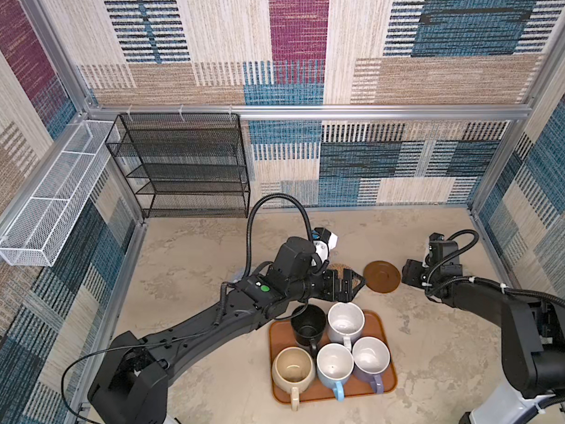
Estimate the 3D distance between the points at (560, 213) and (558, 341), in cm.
49.4
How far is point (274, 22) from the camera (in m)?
0.797
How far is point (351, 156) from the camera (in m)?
1.115
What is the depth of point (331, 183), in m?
1.188
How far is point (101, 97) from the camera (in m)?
0.933
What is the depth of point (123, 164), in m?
1.102
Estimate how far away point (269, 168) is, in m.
1.139
